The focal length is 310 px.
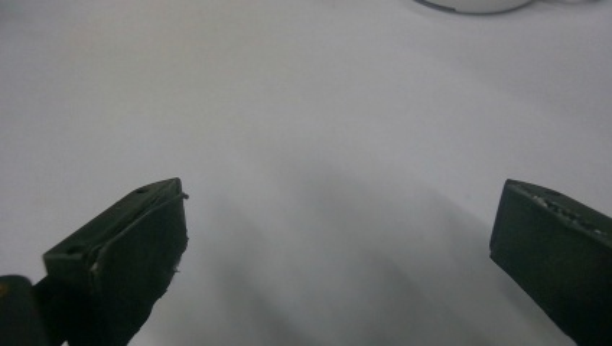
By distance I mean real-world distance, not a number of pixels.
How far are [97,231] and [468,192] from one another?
0.463ft

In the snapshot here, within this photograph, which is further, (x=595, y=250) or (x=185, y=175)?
(x=185, y=175)

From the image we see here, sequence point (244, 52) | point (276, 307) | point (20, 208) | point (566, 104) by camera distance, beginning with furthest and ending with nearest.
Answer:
point (244, 52) → point (566, 104) → point (20, 208) → point (276, 307)

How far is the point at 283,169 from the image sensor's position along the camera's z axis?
0.506 ft

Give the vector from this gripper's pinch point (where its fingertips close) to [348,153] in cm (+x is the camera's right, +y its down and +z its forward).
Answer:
(1.3, -1.6, 4.6)

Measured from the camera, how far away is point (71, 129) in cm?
17.5

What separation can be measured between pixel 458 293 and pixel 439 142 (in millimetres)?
75

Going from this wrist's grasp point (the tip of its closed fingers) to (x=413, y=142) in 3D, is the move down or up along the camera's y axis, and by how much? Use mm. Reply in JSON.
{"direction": "up", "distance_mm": 22}

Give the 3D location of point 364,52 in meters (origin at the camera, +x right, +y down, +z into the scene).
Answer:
(0.038, -0.078, 0.203)

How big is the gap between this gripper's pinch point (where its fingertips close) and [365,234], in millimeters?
34

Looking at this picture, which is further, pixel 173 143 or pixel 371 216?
pixel 173 143

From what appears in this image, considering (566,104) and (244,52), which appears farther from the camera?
(244,52)

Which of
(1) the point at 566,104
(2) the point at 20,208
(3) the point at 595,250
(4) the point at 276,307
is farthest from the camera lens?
(1) the point at 566,104

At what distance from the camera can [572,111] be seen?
16.8cm

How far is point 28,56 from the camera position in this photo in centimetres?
21.5

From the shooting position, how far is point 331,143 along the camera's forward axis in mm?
162

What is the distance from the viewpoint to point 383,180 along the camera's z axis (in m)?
0.148

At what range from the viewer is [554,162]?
150mm

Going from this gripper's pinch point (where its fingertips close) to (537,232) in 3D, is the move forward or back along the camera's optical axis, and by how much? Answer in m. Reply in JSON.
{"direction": "back", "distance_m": 0.039}

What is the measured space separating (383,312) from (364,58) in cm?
15.1

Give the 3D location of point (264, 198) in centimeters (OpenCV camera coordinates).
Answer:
(-1.9, 1.2, 14.6)

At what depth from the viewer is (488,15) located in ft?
0.728

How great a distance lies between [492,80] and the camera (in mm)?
184

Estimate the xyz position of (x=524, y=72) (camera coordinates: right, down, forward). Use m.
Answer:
(0.131, -0.060, 0.186)

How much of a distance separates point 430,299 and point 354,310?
29 mm

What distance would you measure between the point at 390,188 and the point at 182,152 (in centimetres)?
10.6

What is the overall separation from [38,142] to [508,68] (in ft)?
0.901
